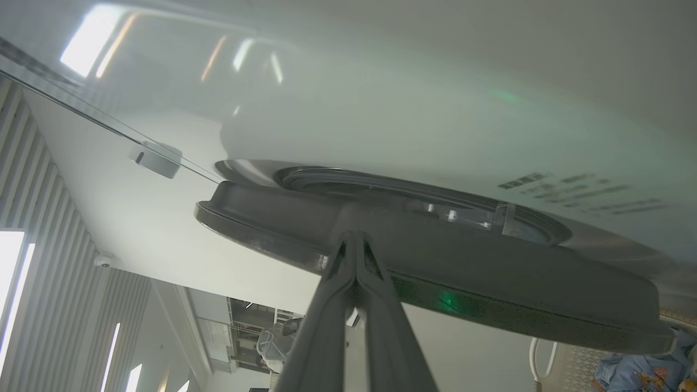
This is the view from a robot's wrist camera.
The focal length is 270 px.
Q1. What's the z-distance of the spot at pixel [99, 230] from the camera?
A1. ~1503 millimetres

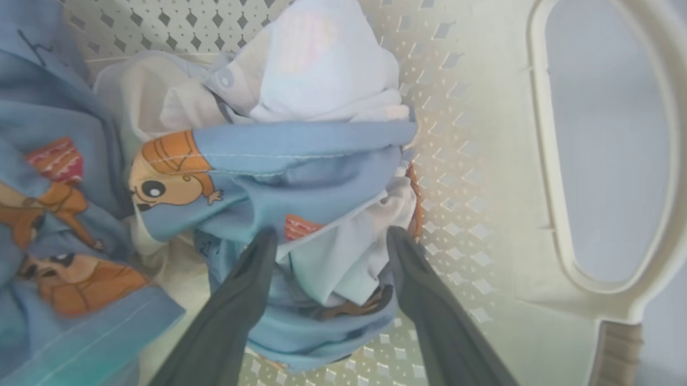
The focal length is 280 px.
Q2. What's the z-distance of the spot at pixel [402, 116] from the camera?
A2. ~99 millimetres

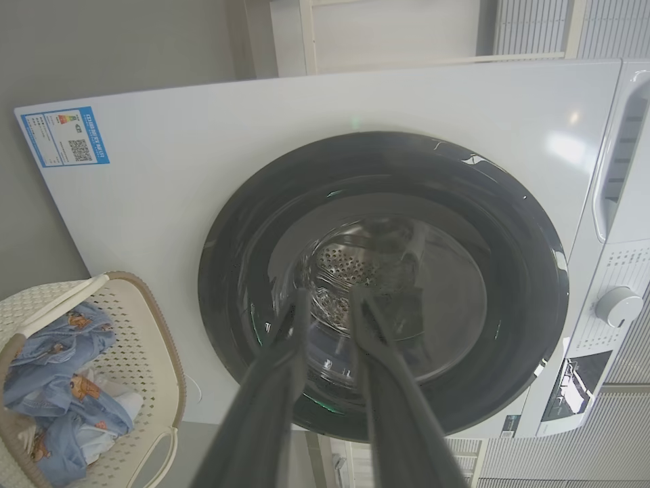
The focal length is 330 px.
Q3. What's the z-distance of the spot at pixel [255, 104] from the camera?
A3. ~376 millimetres

